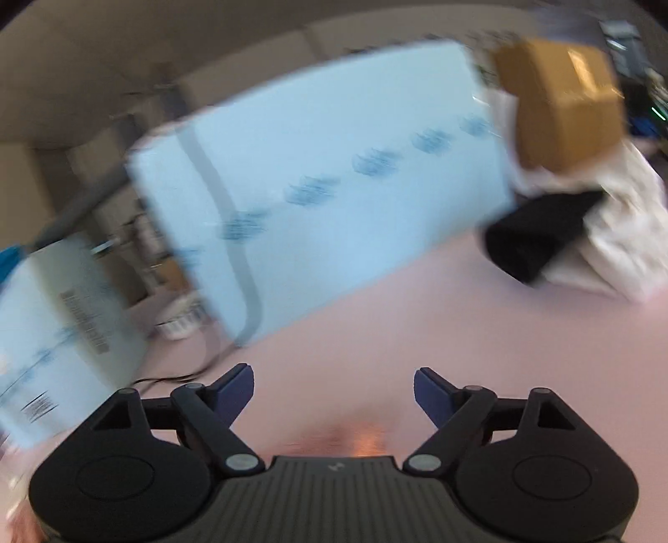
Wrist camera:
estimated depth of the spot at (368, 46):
3109 mm
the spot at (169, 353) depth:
462 mm
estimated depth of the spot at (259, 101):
287 mm
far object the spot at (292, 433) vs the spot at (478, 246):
The spot at (478, 246)
